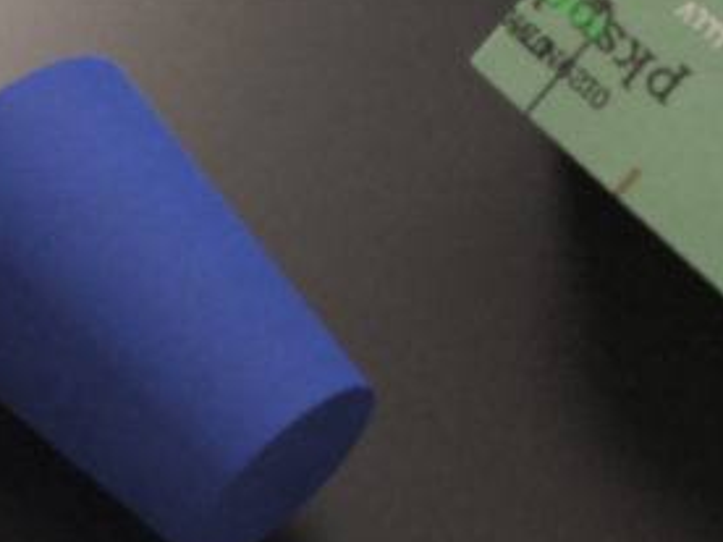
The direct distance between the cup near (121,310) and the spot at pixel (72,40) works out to 0.124m.
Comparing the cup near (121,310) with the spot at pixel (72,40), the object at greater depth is the spot at pixel (72,40).
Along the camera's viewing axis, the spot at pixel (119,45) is 0.573m out.
